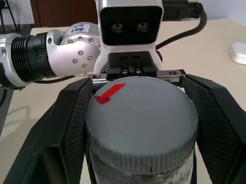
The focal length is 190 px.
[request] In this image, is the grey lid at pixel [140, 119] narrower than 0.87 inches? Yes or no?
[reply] no
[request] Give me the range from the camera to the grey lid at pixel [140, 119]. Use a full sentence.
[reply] The grey lid at pixel [140, 119] is at a depth of 7.7 centimetres.
